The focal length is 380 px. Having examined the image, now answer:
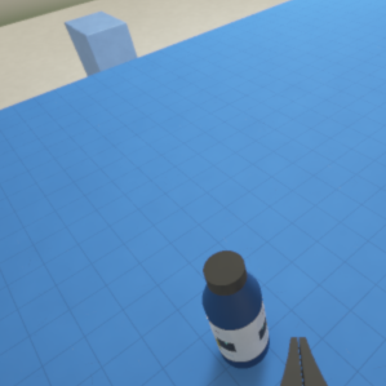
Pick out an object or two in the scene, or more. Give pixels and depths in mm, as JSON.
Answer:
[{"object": "bottle", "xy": [235, 310], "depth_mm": 272}]

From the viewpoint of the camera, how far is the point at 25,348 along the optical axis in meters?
0.402

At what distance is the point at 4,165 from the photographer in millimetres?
656

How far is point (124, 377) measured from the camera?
13.94 inches

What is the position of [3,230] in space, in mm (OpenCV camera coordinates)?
(-232, 47, 541)

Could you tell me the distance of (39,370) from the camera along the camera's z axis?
0.382 meters

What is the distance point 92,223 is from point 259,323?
29.0cm

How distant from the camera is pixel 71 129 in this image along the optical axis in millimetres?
703

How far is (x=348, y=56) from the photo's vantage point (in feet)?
2.367

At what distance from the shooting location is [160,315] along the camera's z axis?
390 millimetres

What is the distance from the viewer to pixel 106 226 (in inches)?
19.82

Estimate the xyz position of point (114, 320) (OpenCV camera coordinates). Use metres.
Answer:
(-0.073, 0.127, 0.400)
